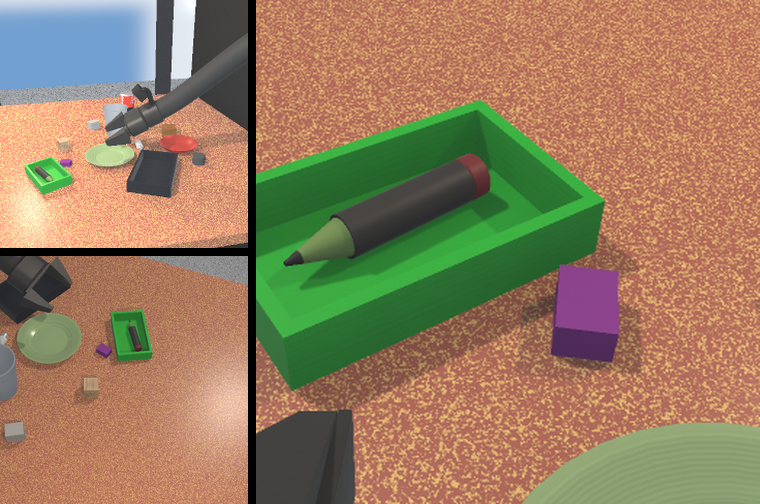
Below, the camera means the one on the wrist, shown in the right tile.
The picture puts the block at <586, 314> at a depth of 28.4 cm.
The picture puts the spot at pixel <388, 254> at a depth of 31.6 cm.
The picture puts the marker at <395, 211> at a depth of 31.1 cm.
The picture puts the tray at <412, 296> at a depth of 27.7 cm.
